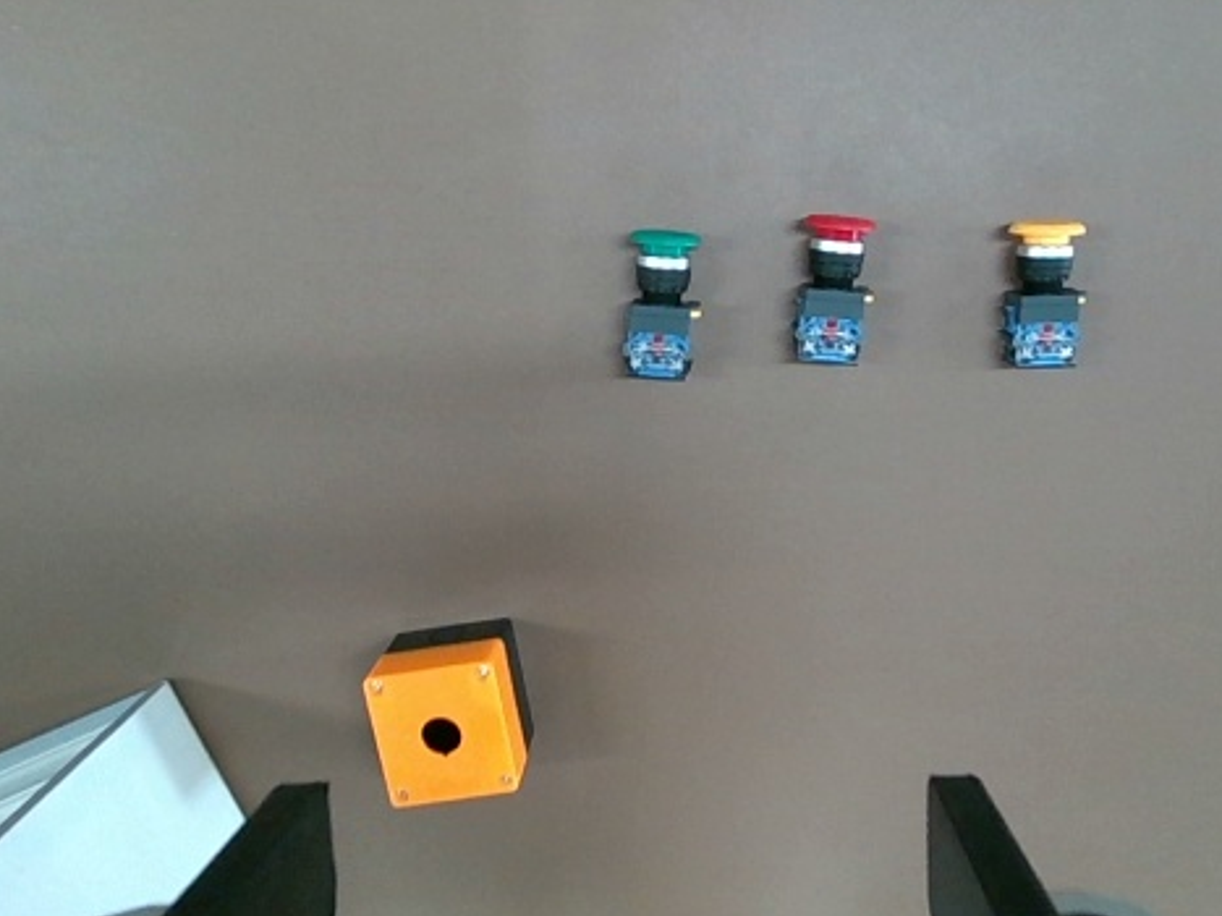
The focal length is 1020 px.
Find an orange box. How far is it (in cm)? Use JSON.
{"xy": [443, 692], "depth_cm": 53.9}
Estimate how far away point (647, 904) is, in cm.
63.5
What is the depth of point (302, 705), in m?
0.607
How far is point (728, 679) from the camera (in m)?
0.604
